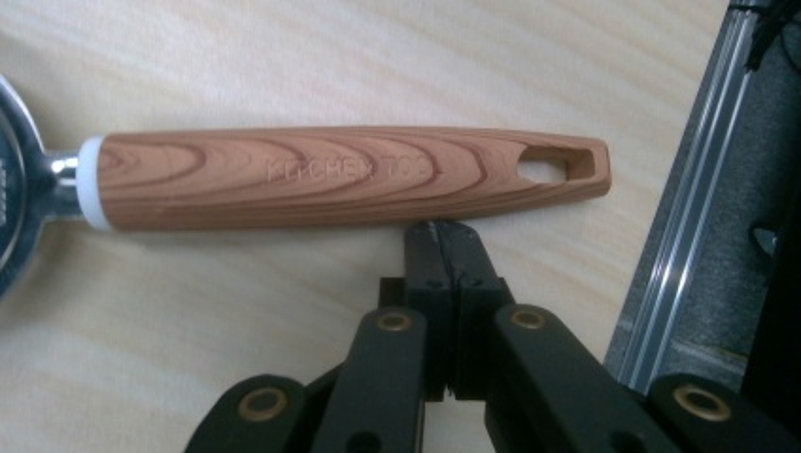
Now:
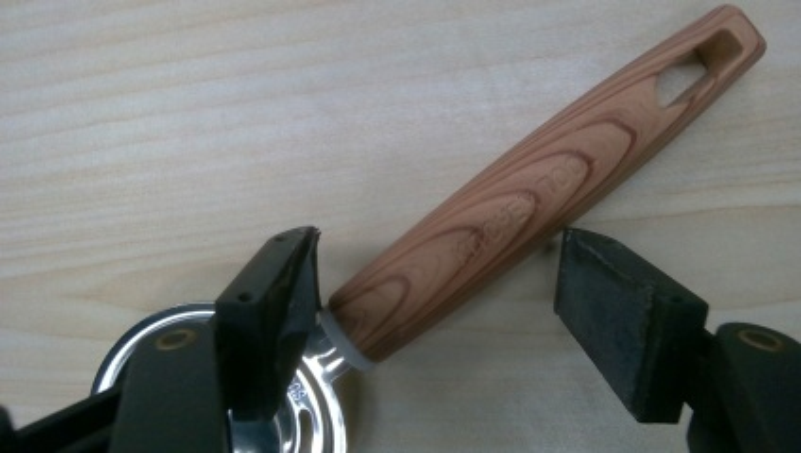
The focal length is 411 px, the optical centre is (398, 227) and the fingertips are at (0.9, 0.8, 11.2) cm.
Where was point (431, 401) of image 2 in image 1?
[174, 314]
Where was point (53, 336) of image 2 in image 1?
out of view
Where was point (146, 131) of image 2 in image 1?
out of view
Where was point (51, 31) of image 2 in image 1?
out of view
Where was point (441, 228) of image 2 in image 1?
[274, 138]
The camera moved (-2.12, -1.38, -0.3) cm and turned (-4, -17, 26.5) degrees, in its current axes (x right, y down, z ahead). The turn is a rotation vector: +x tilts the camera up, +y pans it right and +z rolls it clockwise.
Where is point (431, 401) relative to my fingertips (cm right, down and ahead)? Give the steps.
Same point in image 1: (174, 314)
Lens distortion: small
Without the rotation = (174, 314) rotated by (4, 17, -26.5) degrees = (360, 334)
Disparity in x = 360 - 431 = -71 px
Pixels from centre = 360 - 398 = -38 px
Depth = (focal length * move right - pixels from centre * move ahead) / disparity = (411 * (-2.12) - (-38) * (-0.3)) / (-71) = (-871.32 - 11.4) / (-71) = -882.72 / (-71) = 12.4 cm
Right of the camera = (x - centre x) * depth / focal length = (431 - 398) * 12.4 / 411 = 1.0 cm
Down from the camera = (y - centre y) * depth / focal length = (401 - 227) * 12.4 / 411 = 5.2 cm
From the fingertips = (right, down, depth) - fingertips = (1.0, 5.2, 12.4) - (0.9, 0.8, 11.2) = (0.1, 4.4, 1.2) cm
Between the fingers? no
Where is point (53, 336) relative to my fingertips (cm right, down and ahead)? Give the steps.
Same point in image 1: out of view, so can't triangulate
Depth: about 13.7 cm
Right of the camera = (x - centre x) * depth / focal length = (53 - 398) * 13.7 / 411 = -11.5 cm
Down from the camera = (y - centre y) * depth / focal length = (336 - 227) * 13.7 / 411 = 3.6 cm
From the fingertips = (right, down, depth) - fingertips = (-11.5, 3.6, 13.7) - (0.9, 0.8, 11.2) = (-12.4, 2.8, 2.5) cm
Between the fingers? no
